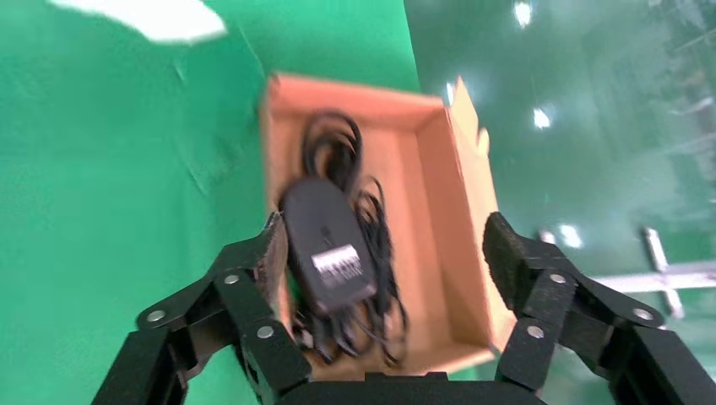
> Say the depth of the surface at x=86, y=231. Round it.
0.24 m.
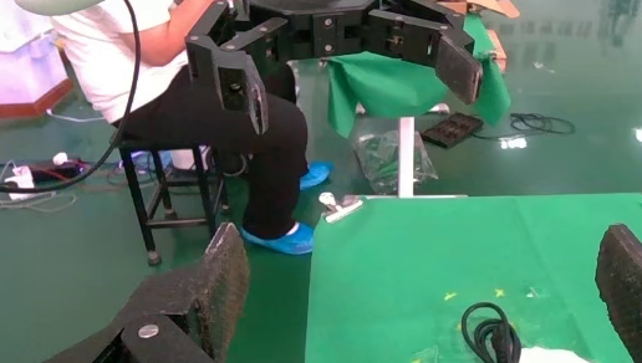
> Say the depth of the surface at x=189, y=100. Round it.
1.60 m.
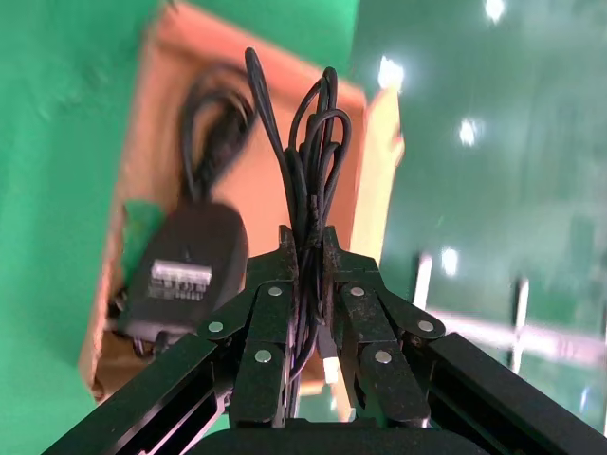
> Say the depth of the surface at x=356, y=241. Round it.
0.36 m.
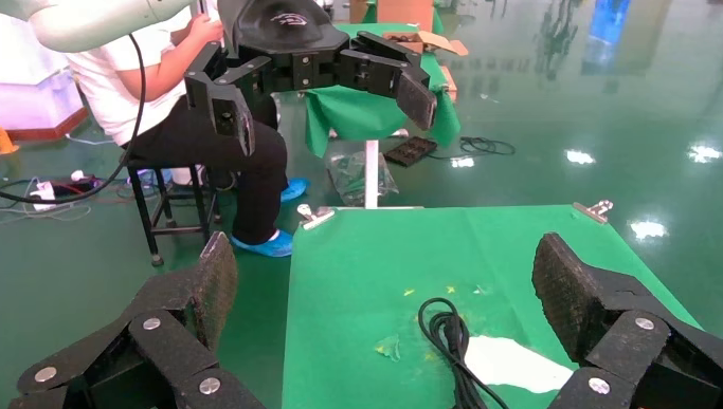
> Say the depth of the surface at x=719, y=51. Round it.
4.06 m.
